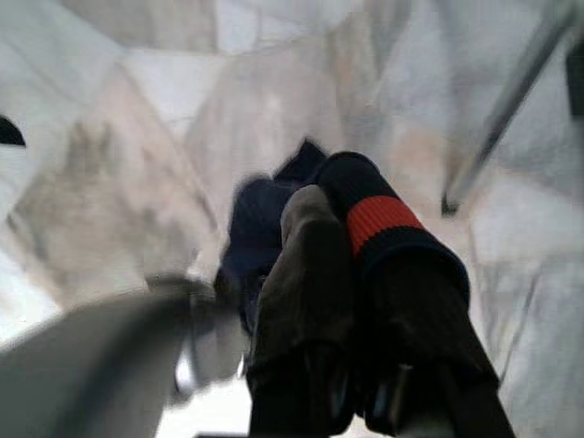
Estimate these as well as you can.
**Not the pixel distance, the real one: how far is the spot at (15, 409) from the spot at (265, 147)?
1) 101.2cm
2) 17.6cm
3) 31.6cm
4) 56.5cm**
4)

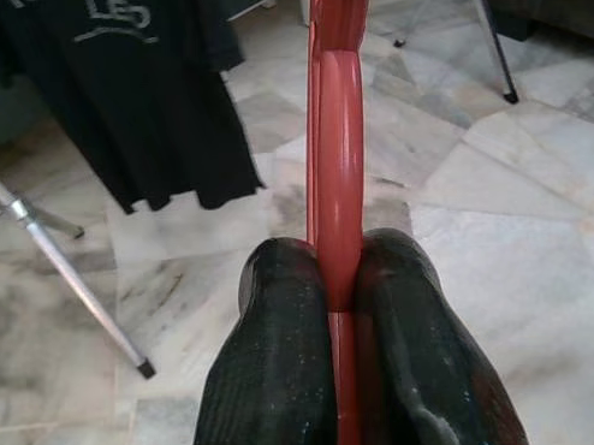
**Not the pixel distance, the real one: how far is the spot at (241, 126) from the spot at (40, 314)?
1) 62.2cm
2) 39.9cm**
1)

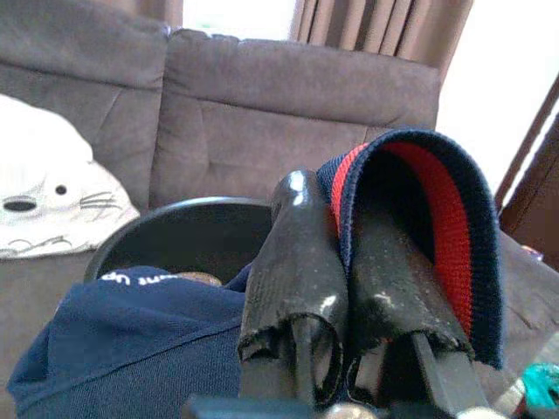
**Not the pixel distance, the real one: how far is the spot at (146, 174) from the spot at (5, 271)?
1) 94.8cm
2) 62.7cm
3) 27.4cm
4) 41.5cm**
4)

